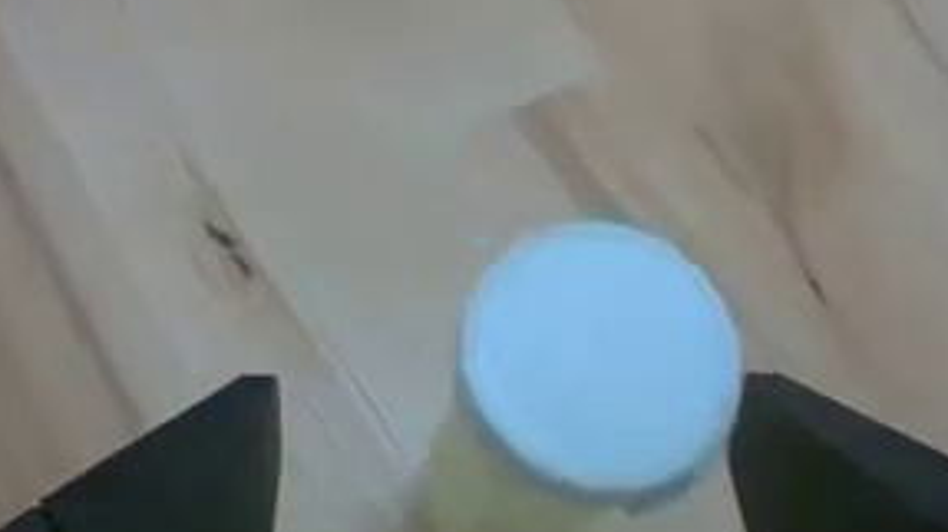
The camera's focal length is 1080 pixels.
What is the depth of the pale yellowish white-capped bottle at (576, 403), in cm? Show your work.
Real size ≈ 2.4 cm
Endpoints: (456, 372), (727, 443)
Size in the image = √((727 - 456)² + (443 - 372)²) = 280 px
Depth = focal length · real size / size in the image = 1080 · 2.4 / 280 = 9.3 cm
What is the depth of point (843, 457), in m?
0.084
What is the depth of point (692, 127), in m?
0.191
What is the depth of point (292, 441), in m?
0.159
